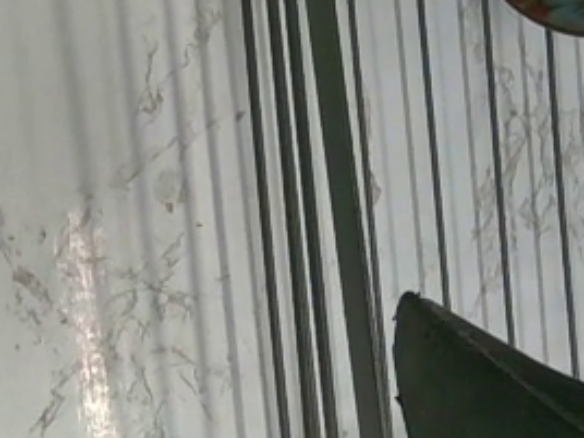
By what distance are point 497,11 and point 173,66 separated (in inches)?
5.72

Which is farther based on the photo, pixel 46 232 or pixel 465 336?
pixel 46 232

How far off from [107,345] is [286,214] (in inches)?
3.20

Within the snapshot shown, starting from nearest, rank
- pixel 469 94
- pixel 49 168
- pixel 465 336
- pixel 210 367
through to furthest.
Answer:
pixel 465 336 < pixel 49 168 < pixel 210 367 < pixel 469 94

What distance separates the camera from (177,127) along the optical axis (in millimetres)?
297

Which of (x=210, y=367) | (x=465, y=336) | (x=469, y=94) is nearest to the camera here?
(x=465, y=336)

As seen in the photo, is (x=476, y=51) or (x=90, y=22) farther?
(x=476, y=51)

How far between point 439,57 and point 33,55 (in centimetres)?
16.2

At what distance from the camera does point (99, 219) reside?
0.28 meters

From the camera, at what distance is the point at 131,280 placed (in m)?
0.29

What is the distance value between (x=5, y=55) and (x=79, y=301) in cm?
8.5

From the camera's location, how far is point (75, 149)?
0.916 feet

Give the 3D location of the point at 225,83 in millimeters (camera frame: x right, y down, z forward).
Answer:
(-24, -48, 306)

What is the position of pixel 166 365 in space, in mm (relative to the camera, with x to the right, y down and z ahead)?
(-44, 51, 298)

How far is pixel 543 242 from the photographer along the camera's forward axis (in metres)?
0.38

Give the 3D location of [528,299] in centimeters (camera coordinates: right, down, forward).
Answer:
(9.7, 3.4, 37.6)

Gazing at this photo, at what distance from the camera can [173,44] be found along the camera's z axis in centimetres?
29.5

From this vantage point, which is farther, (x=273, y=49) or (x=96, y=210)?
(x=273, y=49)

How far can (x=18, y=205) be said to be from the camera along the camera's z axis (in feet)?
0.89

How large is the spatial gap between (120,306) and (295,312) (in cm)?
6.7

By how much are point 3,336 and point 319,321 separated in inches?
4.50

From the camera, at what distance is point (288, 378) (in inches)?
12.67

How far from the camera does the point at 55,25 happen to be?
0.901 ft
